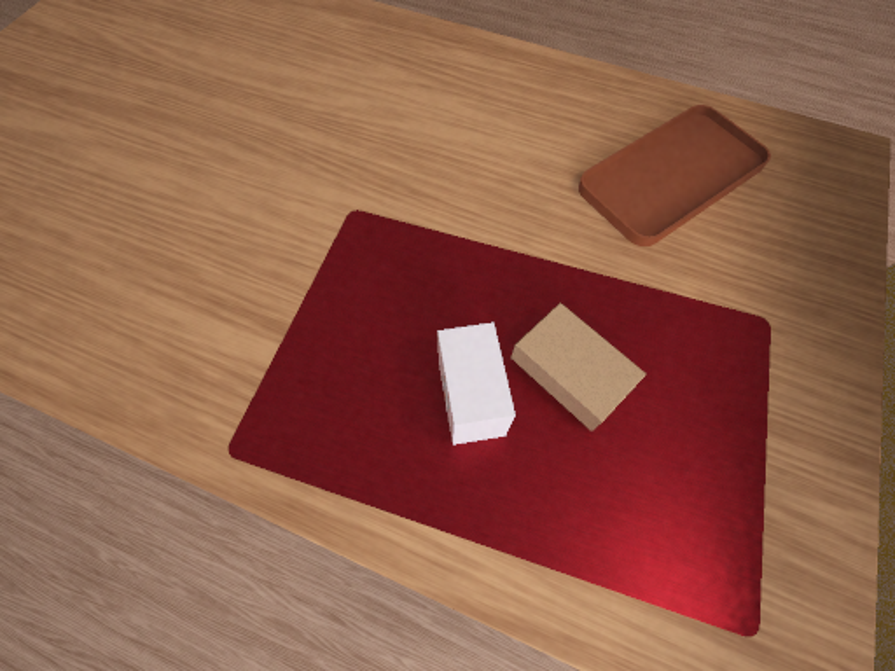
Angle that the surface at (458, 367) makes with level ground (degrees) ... 0
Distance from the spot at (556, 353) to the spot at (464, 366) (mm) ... 94
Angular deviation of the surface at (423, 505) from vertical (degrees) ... 90
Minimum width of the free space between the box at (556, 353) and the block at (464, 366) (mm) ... 21
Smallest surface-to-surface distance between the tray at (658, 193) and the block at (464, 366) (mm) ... 207
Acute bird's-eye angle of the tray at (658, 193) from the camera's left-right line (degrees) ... 36
